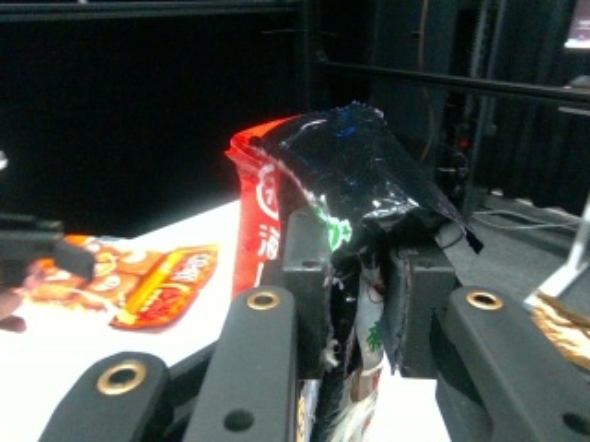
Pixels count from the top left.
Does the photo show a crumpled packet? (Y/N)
Y

